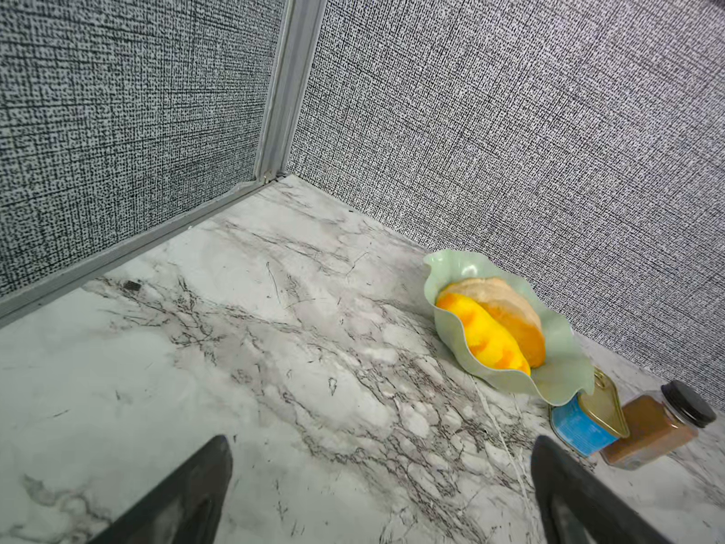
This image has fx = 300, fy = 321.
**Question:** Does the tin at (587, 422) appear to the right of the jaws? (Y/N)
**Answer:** Y

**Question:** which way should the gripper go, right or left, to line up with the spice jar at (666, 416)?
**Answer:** right

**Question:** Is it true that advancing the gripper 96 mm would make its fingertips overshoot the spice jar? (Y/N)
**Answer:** N

